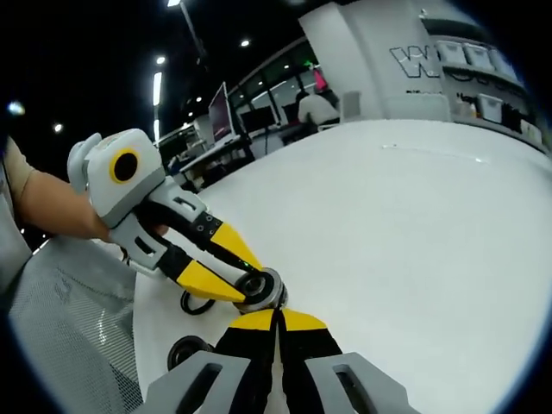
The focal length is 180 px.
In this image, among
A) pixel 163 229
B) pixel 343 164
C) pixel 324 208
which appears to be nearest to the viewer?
pixel 163 229

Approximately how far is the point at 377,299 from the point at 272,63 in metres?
4.332

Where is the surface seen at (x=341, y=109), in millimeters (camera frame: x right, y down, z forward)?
(625, -1082, 1514)

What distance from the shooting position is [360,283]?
0.394 ft

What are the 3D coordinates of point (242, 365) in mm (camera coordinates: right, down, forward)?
(-12, 50, 46)

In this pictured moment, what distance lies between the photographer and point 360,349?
0.079 meters

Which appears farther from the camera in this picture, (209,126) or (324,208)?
(209,126)

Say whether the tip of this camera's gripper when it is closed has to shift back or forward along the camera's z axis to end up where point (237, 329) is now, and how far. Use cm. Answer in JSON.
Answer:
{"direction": "back", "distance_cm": 5.1}

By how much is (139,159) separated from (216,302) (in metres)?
0.142

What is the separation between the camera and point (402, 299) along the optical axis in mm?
94

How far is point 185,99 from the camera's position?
3141mm

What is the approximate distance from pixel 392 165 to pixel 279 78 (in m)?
3.986

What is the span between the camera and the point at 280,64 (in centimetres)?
275.6

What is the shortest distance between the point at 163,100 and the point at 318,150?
401.6 centimetres

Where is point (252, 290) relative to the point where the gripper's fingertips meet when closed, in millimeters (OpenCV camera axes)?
(-23, -9, 0)

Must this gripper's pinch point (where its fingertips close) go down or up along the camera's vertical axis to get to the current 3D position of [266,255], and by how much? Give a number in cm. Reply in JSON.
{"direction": "up", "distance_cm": 2.3}

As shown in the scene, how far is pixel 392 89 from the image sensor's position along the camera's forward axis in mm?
1417

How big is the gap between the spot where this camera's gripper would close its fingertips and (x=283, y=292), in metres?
0.007

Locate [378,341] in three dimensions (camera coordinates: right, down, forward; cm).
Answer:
(6.0, 7.4, 7.9)

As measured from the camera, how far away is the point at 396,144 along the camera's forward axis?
36.3 cm

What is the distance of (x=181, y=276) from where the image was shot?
0.109 metres

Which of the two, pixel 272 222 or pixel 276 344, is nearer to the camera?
pixel 276 344

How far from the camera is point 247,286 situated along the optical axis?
13.0 centimetres

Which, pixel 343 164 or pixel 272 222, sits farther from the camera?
pixel 343 164

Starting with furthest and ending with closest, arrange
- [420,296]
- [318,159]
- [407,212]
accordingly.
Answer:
1. [318,159]
2. [407,212]
3. [420,296]

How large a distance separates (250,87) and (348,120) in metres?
3.236

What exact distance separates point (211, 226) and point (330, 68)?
8.272 ft
